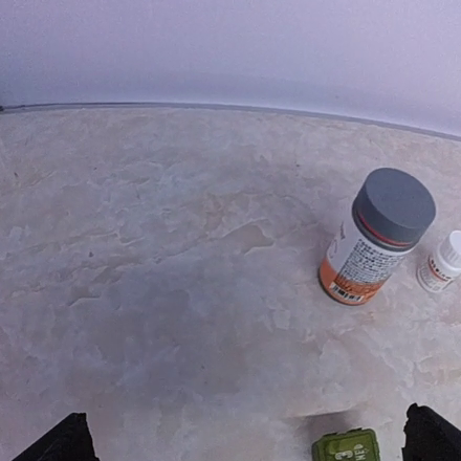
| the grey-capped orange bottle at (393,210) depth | 8 inches. |
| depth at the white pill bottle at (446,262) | 11 inches. |
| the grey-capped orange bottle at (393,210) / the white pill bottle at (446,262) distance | 4 inches. |
